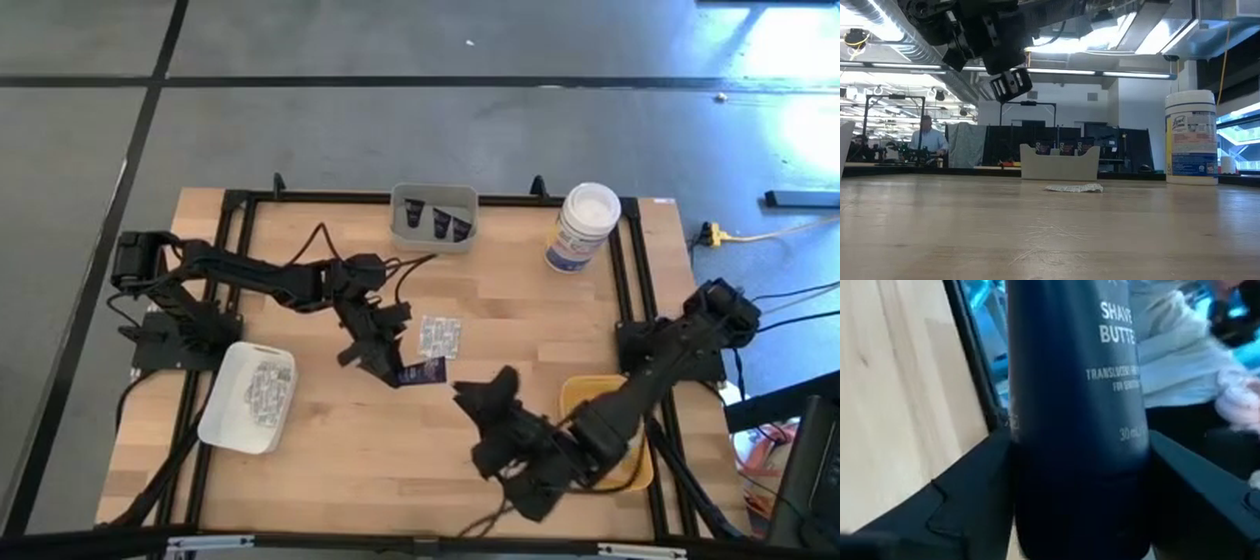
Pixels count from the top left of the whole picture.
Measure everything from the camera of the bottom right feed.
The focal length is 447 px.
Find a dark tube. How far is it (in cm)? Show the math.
Position in the image: (1074, 353)
Endpoints: (1009, 347), (1136, 342)
Span in pixels = sqrt((1136 - 1009)**2 + (347 - 342)**2) = 127 px
Physical span ~ 2.7 cm
Depth = focal length * physical span / span in pixels = 447 * 2.7 / 127 = 9.5 cm
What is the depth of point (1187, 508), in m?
0.076
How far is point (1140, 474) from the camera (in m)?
0.091
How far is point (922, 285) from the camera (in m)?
0.417
